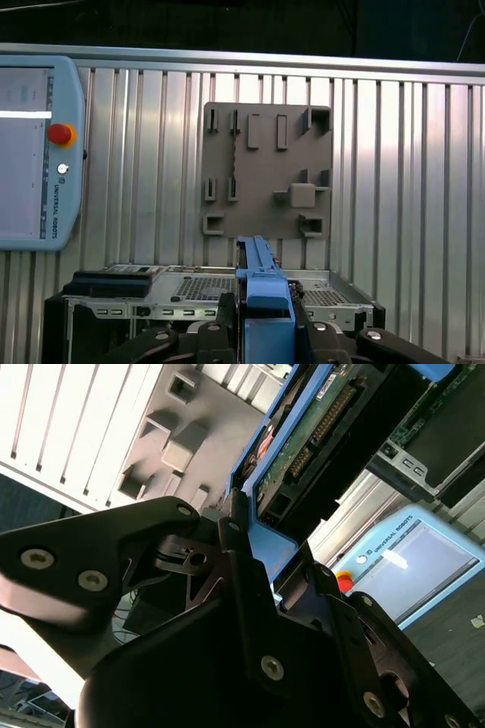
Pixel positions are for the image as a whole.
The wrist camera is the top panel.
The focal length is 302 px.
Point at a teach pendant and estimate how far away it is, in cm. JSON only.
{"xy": [30, 151], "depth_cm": 44.7}
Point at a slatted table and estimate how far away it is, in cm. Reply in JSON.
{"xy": [408, 190], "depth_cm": 49.6}
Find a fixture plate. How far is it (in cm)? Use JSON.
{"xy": [266, 171], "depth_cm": 48.3}
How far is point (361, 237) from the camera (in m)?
0.49
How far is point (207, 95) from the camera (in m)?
0.49
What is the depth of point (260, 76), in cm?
49.8
